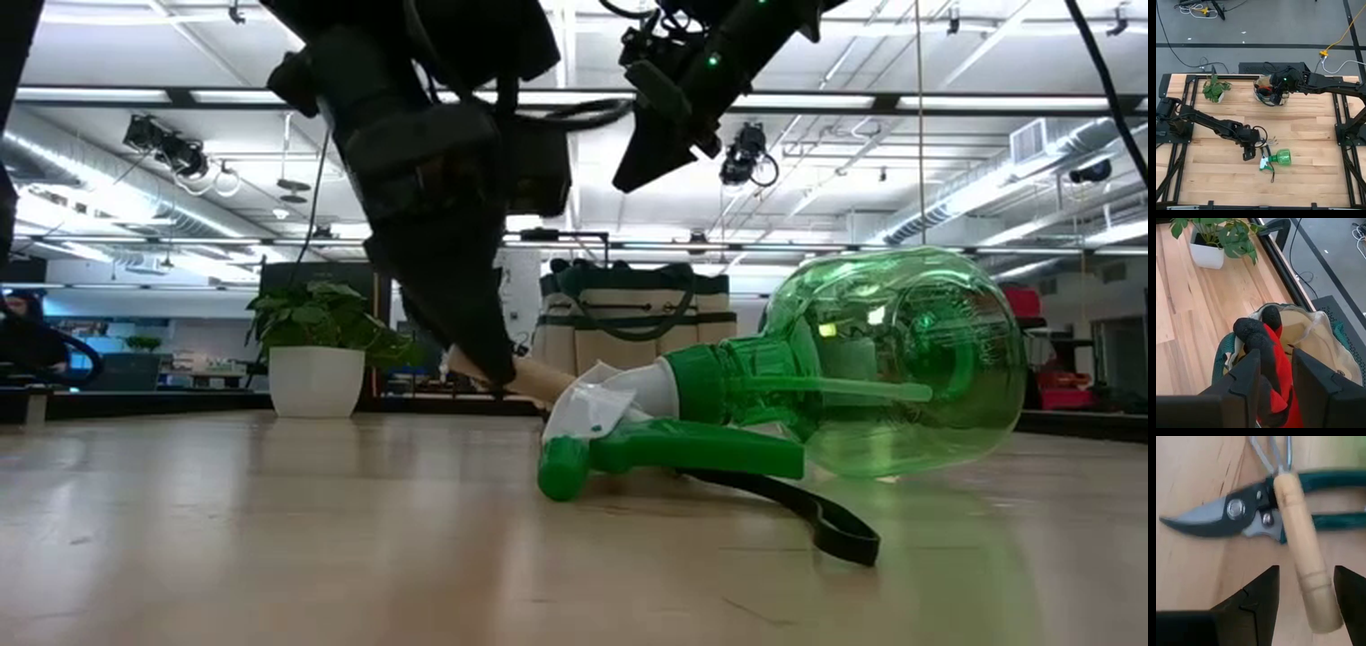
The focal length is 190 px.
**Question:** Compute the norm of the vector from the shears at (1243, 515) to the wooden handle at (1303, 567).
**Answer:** Approximately 2.3 inches.

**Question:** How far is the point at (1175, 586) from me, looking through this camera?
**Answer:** Somewhere near 5.3 inches.

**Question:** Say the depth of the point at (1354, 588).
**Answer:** Roughly 2.9 inches.

